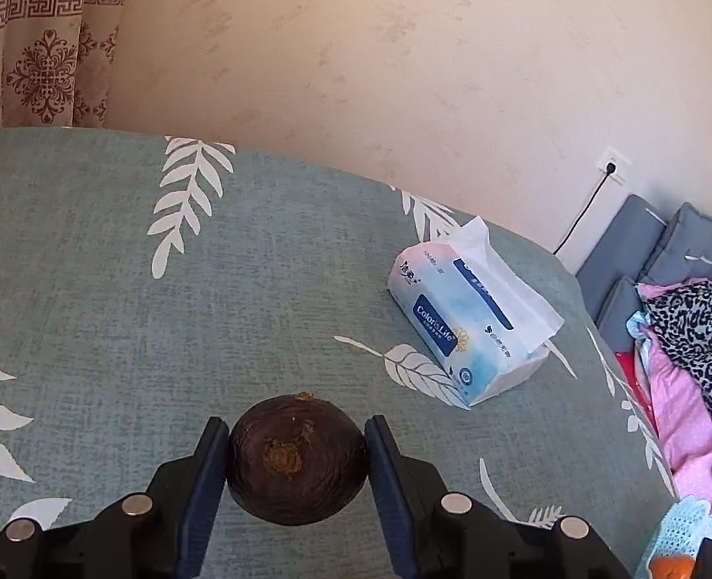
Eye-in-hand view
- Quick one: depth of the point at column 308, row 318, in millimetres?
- 278 millimetres
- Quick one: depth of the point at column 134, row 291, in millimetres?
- 231 millimetres
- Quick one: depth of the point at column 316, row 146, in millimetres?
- 991 millimetres
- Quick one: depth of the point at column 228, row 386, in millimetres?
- 215 millimetres
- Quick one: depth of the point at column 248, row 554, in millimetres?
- 154 millimetres
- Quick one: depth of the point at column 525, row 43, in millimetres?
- 894 millimetres
